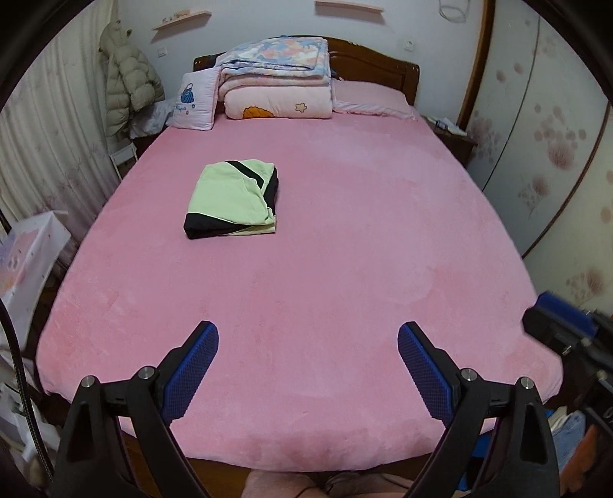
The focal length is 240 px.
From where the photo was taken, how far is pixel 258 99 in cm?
107.2

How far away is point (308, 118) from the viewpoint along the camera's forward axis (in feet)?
3.891

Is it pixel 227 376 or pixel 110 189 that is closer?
pixel 227 376

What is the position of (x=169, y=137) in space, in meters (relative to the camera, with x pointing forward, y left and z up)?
(1.061, 0.784, 0.702)

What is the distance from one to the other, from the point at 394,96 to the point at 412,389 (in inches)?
68.66

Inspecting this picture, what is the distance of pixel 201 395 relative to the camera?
37.4 centimetres

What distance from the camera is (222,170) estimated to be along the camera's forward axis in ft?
2.320

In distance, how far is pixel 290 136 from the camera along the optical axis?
103.0 cm

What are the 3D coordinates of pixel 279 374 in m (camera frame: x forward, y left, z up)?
(0.415, 0.050, -0.222)

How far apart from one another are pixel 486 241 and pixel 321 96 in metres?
1.088

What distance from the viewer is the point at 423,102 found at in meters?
1.508

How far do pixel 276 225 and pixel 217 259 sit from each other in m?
0.189

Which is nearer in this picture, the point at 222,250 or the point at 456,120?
the point at 222,250

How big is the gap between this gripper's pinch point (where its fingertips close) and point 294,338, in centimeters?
35.7

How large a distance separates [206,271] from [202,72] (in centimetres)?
117.6

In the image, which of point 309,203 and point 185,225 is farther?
point 309,203

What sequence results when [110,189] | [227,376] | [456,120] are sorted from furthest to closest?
[456,120]
[110,189]
[227,376]

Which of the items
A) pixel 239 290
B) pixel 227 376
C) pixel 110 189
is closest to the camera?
pixel 227 376

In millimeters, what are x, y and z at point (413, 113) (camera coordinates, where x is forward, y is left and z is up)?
(1389, -810, 1097)

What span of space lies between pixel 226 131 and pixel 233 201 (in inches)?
27.56

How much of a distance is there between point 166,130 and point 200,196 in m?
0.975

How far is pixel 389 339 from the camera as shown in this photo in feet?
1.525

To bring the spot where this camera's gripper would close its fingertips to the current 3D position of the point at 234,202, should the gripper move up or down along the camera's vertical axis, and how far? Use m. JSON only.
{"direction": "up", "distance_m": 0.196}

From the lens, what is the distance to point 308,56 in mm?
926

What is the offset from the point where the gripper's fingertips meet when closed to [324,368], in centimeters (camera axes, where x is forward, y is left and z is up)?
(29.6, -3.7, -17.9)

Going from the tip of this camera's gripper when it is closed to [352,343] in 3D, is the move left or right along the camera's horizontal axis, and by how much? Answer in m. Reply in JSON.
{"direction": "right", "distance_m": 0.097}

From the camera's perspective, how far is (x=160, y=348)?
42.1 centimetres
